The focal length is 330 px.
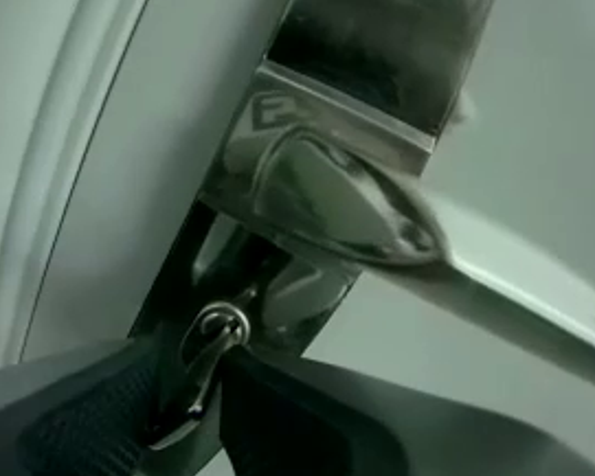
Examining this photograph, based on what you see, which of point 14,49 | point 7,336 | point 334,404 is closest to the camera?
point 334,404

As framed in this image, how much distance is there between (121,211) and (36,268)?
7.0cm

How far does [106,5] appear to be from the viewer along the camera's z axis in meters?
0.11

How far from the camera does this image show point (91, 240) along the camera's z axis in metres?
0.14

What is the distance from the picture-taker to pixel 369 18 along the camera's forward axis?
0.10m

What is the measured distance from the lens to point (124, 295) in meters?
0.15

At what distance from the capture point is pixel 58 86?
4.55 inches

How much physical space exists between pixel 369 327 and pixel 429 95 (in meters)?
0.09

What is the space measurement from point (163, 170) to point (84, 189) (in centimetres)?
4.5

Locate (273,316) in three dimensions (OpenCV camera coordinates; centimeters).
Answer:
(-0.9, 3.3, 14.0)

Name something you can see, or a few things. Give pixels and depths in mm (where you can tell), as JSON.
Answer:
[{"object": "lever handle", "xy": [495, 266]}, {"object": "steel lock plate", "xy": [396, 23], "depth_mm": 102}, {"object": "key", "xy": [189, 382]}]

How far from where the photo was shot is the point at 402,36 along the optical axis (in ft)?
0.34

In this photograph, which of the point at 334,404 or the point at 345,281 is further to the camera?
the point at 345,281

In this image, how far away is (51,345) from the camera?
0.16 meters

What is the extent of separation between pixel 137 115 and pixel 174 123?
0.061 ft

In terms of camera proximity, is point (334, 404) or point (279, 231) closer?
point (334, 404)

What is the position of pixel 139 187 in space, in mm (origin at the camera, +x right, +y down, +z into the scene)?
(-69, -21, 134)

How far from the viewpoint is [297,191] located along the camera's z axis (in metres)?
0.11
